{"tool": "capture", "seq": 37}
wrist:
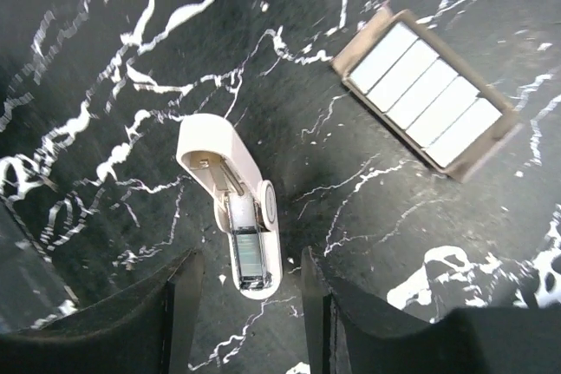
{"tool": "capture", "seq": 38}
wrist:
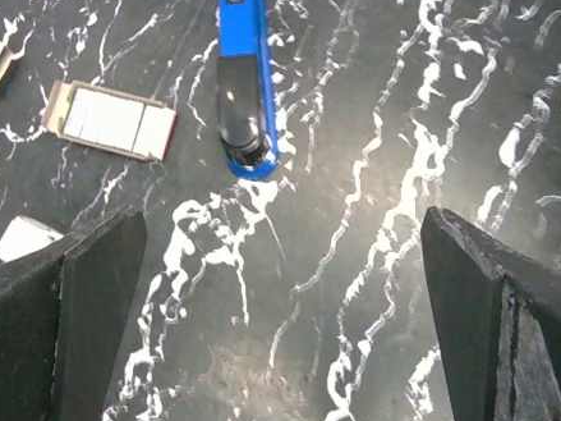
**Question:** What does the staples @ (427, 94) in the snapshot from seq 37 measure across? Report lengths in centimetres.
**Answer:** I'd say 4.8 centimeters.

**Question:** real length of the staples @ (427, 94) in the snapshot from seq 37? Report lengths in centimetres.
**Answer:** It measures roughly 8.6 centimeters.

